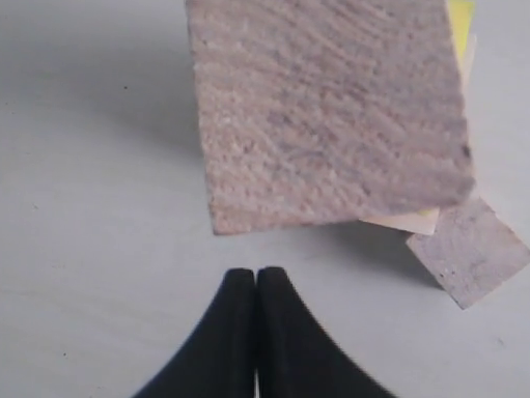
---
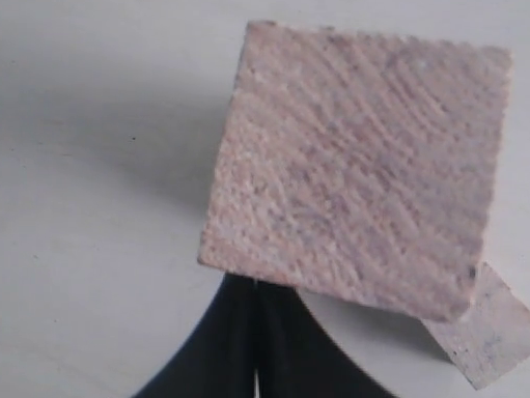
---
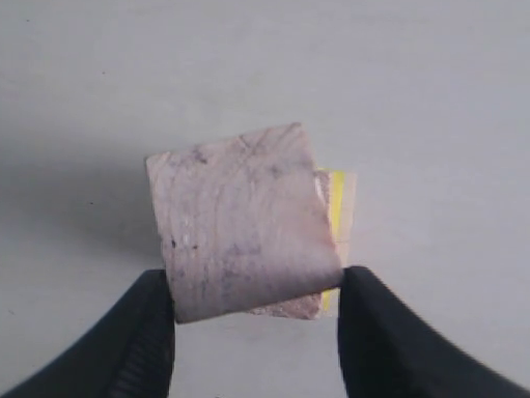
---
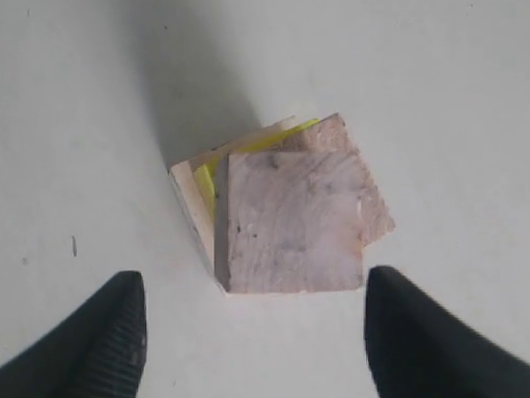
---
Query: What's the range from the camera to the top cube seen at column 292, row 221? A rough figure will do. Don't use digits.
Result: Six inches
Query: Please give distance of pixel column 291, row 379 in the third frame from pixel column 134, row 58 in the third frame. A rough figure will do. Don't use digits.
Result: Ten inches
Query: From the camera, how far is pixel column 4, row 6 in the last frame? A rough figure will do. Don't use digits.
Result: Fourteen inches
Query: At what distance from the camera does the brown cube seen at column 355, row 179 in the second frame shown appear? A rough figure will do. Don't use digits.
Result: Four inches
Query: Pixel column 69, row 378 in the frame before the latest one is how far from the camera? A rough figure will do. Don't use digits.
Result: Three inches
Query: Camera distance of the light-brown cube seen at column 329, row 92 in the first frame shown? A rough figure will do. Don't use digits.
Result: Four inches
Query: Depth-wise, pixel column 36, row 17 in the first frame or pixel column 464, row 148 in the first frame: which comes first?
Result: Pixel column 464, row 148 in the first frame
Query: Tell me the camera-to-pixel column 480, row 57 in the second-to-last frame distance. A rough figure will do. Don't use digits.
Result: Fourteen inches
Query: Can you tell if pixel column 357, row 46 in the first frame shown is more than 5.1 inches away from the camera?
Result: No
